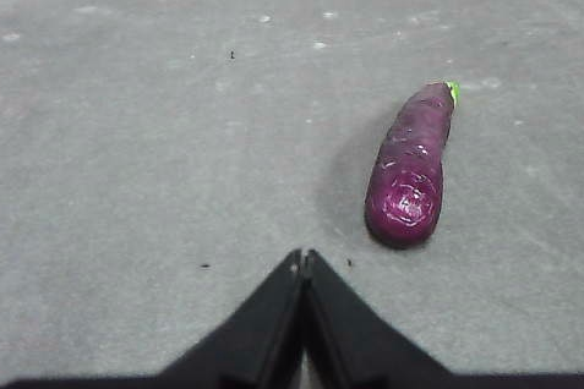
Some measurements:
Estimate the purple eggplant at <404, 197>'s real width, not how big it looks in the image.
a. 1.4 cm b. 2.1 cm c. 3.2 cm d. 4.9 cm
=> c
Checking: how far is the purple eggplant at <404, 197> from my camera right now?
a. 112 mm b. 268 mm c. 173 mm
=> b
